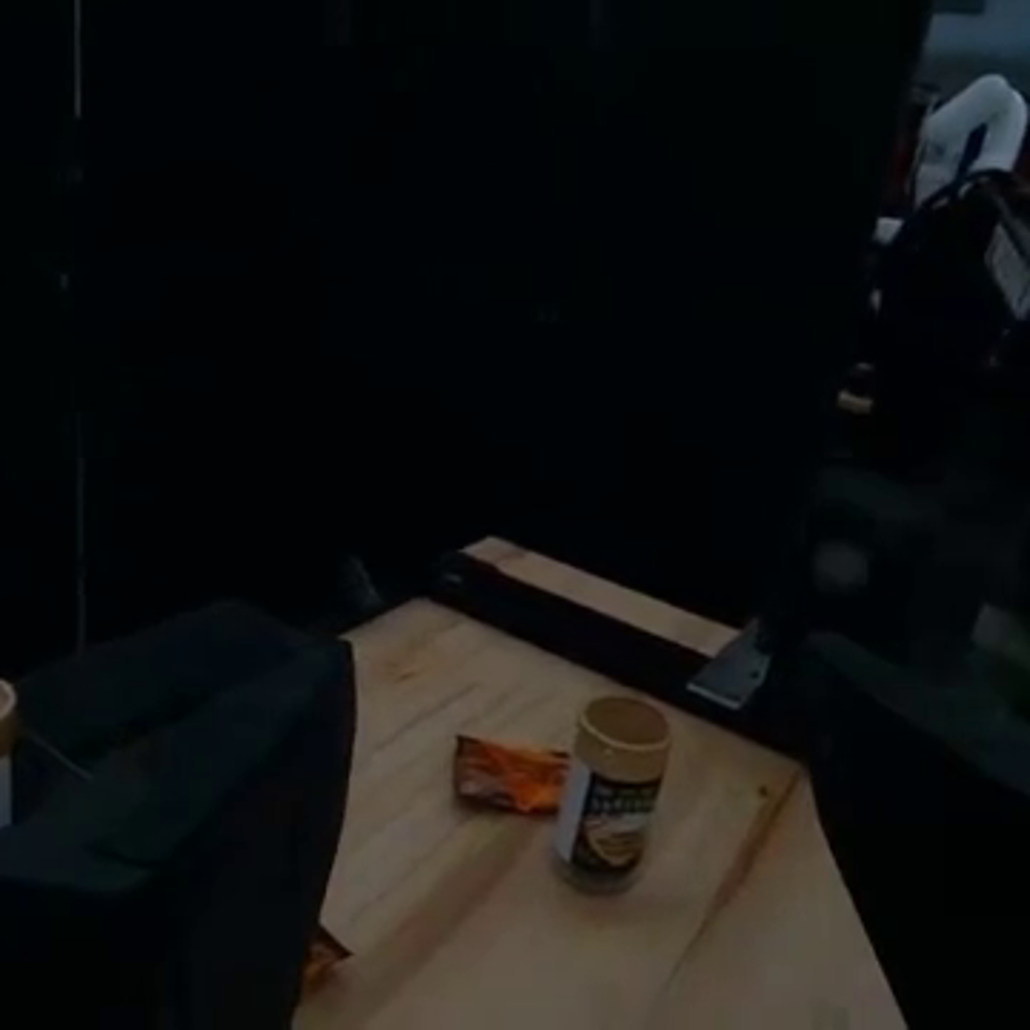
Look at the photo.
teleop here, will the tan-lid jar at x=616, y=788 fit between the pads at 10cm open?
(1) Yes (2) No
(1) Yes

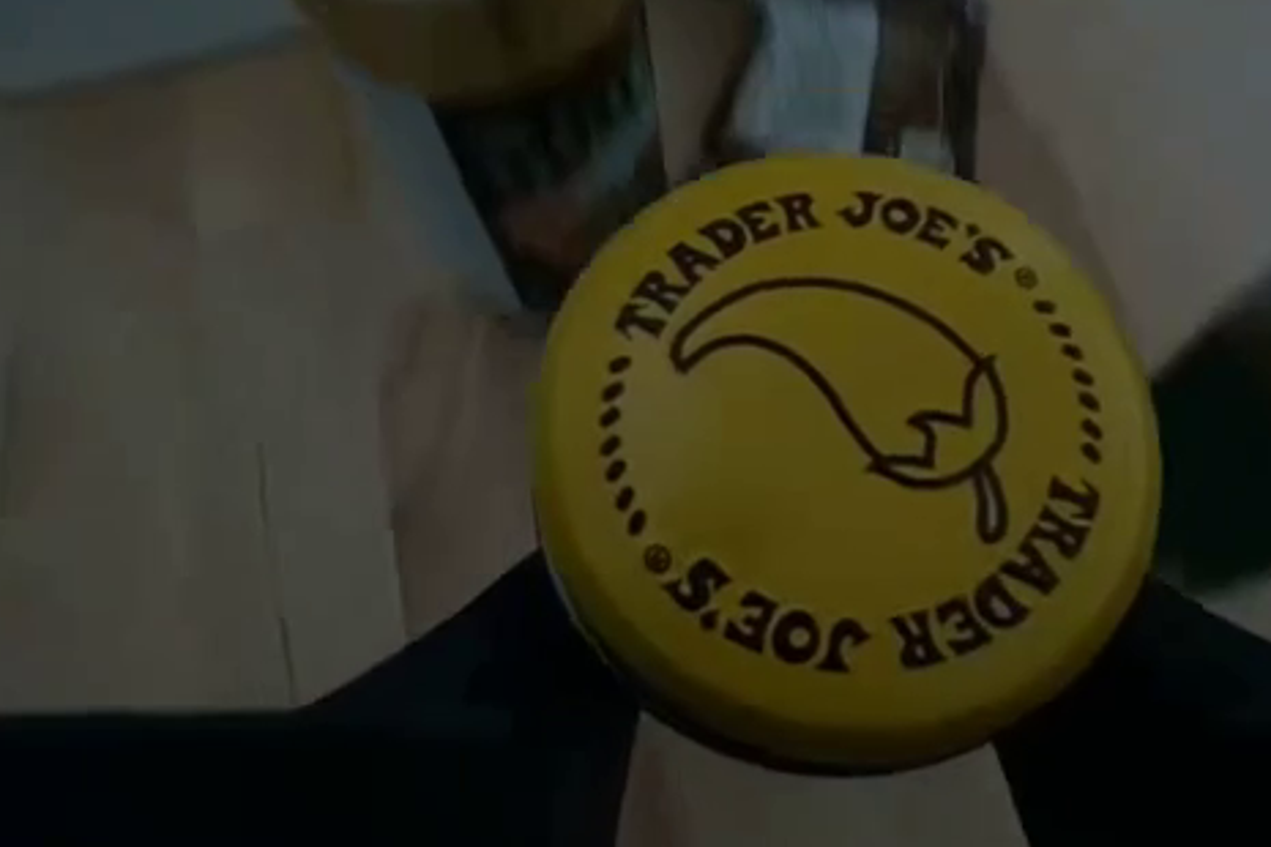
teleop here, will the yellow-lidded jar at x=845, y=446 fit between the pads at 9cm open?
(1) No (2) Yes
(2) Yes

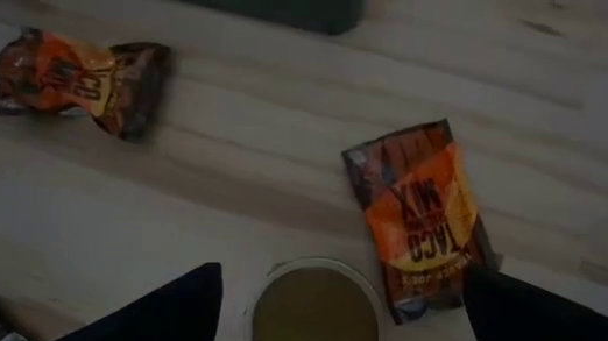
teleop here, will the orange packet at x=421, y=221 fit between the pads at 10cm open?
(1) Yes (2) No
(1) Yes

